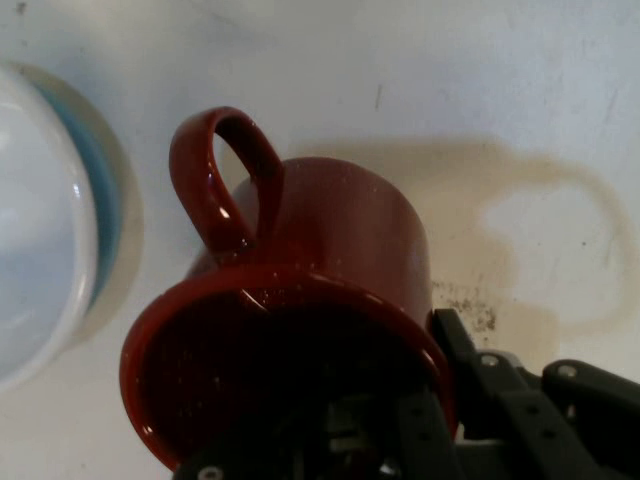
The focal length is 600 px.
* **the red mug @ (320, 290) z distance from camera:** 129 mm
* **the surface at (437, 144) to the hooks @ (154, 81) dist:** no hooks in this image
